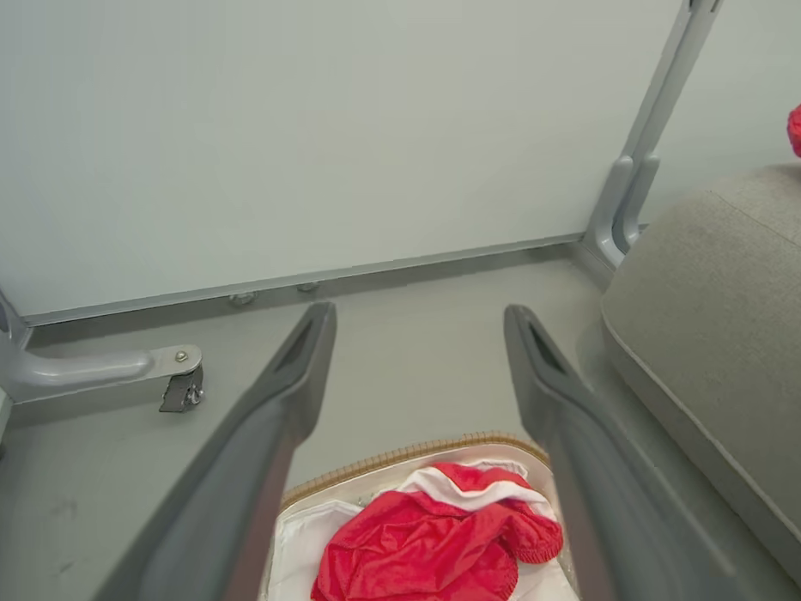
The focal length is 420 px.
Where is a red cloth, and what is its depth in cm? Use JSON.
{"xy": [420, 559], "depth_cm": 36.2}
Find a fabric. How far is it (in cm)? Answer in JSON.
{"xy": [779, 310], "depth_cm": 38.5}
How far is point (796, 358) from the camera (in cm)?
37.3
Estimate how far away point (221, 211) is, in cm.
55.1
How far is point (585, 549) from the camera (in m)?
0.064
